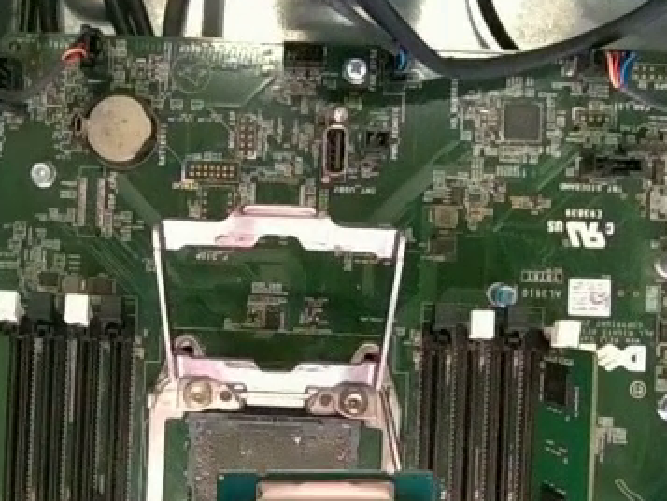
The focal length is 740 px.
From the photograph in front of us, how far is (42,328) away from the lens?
0.688ft

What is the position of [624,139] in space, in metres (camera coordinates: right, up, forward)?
(0.089, 0.034, 0.234)

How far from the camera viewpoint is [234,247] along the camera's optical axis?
22.5cm

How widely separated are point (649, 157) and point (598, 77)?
29mm

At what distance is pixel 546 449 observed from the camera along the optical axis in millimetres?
215

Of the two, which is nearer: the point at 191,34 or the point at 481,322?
the point at 481,322

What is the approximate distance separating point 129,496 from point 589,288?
0.502 ft

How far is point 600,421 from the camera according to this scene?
9.07 inches

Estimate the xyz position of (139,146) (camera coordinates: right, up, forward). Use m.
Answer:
(-0.058, 0.031, 0.219)

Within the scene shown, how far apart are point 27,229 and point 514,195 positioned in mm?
150

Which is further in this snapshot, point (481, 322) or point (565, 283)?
point (565, 283)

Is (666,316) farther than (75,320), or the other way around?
(666,316)

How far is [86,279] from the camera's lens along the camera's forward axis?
221mm

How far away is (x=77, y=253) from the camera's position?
0.728 ft

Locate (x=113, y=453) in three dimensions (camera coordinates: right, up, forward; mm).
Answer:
(-66, -61, 218)

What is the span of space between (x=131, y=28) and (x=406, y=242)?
0.368 ft

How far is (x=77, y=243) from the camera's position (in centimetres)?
22.2

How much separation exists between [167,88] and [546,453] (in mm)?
155

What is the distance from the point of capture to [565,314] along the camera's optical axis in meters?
0.231

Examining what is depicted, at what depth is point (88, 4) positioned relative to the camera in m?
0.241

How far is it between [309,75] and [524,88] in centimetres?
6.6
